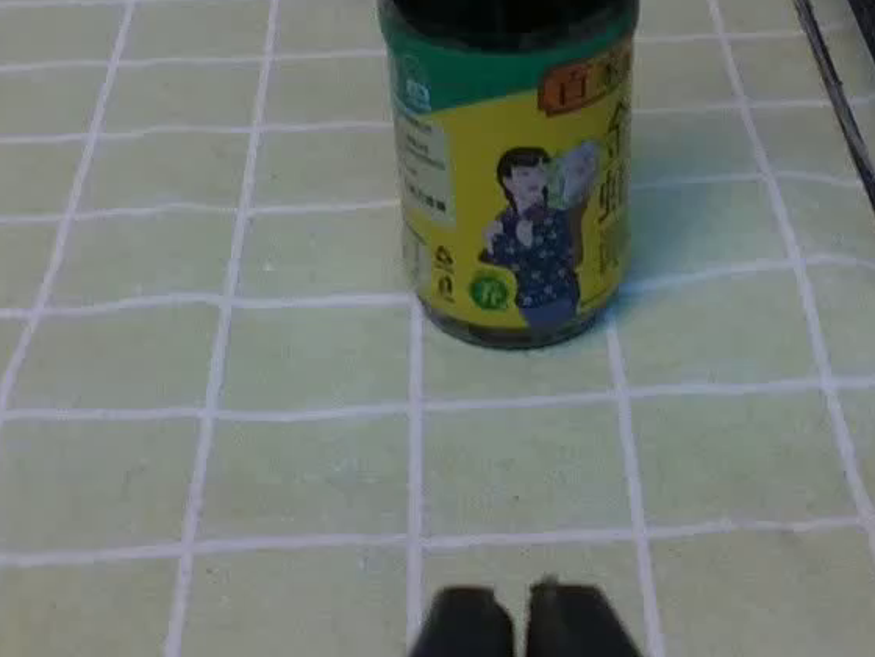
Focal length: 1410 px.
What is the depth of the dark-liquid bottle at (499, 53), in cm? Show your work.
True span ~ 5.2 cm
Edges: (388, 53), (632, 53)
Apparent span = 632 - 388 = 244 px
Depth = focal length * true span / apparent span = 1410 * 5.2 / 244 = 30.0 cm
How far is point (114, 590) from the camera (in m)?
0.294
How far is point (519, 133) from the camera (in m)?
0.298
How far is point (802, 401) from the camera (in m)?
0.327
